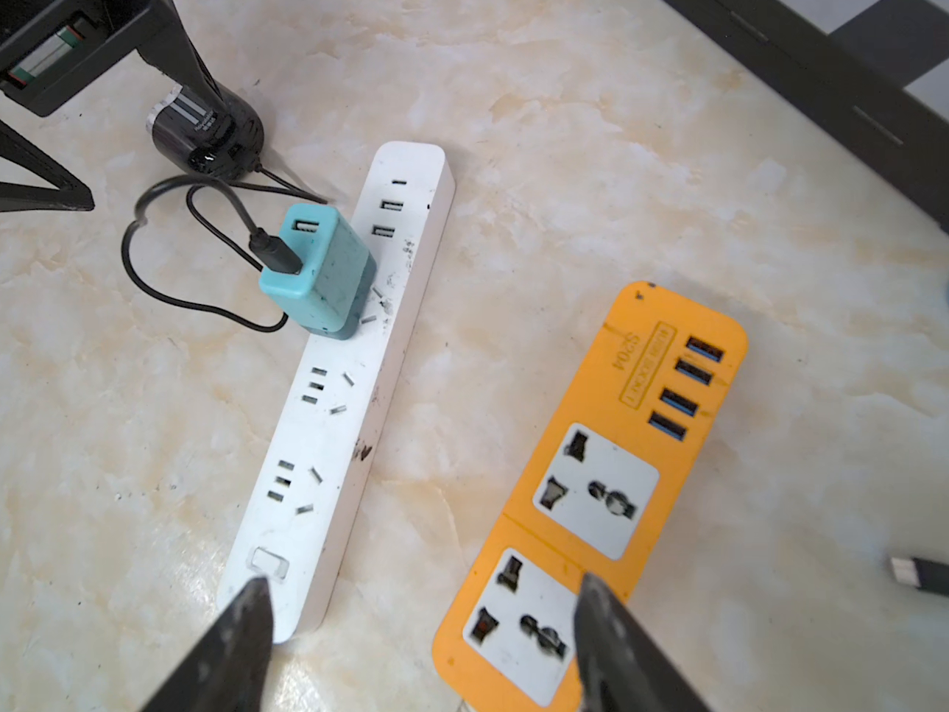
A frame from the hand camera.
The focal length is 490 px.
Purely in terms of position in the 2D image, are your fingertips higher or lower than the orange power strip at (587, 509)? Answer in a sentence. The fingertips are lower in the 2D image.
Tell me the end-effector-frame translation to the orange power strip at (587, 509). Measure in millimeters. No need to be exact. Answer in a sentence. The hand-frame displacement from the fingertips to the orange power strip at (587, 509) is 59 mm to the right, 45 mm down and 70 mm forward.
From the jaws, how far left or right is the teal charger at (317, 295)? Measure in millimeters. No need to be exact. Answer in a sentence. The side-to-side move that centers the gripper on the teal charger at (317, 295) is 43 mm to the left.
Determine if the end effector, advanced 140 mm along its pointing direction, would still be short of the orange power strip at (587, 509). no
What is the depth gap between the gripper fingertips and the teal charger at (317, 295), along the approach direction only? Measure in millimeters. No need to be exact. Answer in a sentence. Along the gripper's pointing direction, the teal charger at (317, 295) lies ahead of the fingertips by 118 mm.
